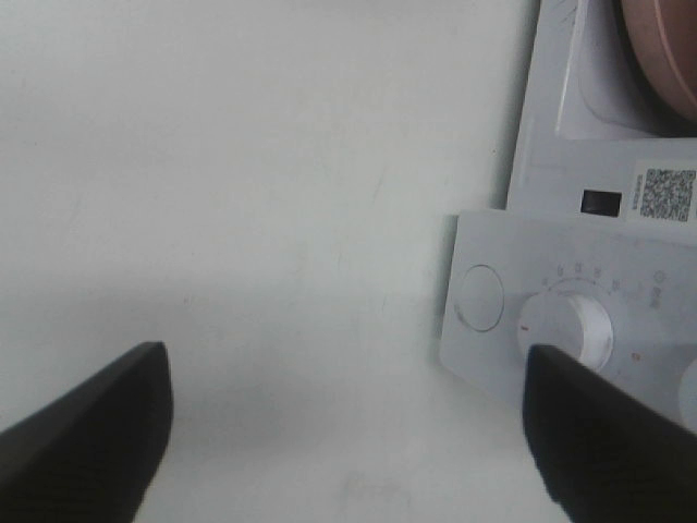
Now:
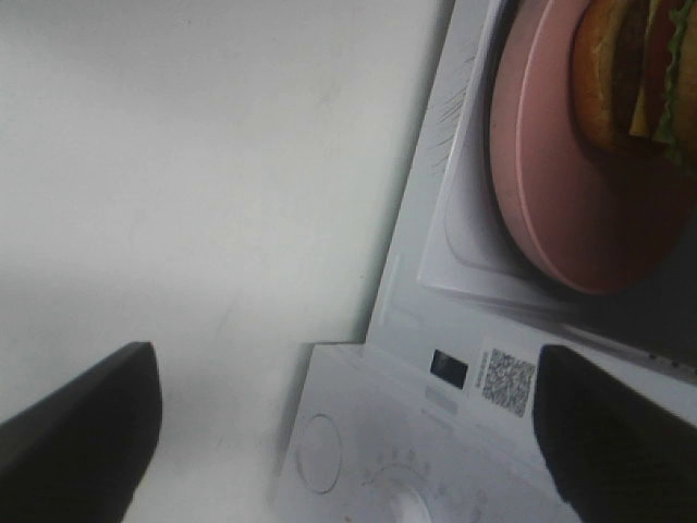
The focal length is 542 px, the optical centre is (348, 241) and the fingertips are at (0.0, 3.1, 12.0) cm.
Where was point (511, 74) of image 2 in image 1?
out of view
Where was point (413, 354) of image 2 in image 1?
[559, 203]
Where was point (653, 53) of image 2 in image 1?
out of view
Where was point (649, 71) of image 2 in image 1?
out of view
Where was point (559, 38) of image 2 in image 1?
out of view
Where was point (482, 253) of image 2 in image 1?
[616, 107]
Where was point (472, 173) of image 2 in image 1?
[600, 22]
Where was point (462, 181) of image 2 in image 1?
[591, 32]
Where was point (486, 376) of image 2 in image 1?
[642, 196]
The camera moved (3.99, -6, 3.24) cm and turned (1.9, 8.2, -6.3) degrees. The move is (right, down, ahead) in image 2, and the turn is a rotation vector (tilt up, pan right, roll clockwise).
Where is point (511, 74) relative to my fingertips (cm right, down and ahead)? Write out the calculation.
Match in image 1: out of view, so can't triangulate
Depth ≈ 25.7 cm
Right of the camera = (x - centre x) * depth / focal length = (511 - 348) * 25.7 / 542 = 7.7 cm
Down from the camera = (y - centre y) * depth / focal length = (74 - 241) * 25.7 / 542 = -7.9 cm
Offset = (right, down, depth) - fingertips = (7.7, -7.9, 25.7) - (0.0, 3.1, 12.0) = (7.7, -11.0, 13.7) cm
Between the fingers? no
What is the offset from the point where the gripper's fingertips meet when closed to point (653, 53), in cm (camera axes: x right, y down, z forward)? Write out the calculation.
Match in image 1: out of view, so can't triangulate
Depth ≈ 27.4 cm
Right of the camera ≈ 15.2 cm
Down from the camera ≈ -9.3 cm
Offset = (right, down, depth) - fingertips = (15.2, -9.3, 27.4) - (0.0, 3.1, 12.0) = (15.2, -12.4, 15.4) cm
Between the fingers? no
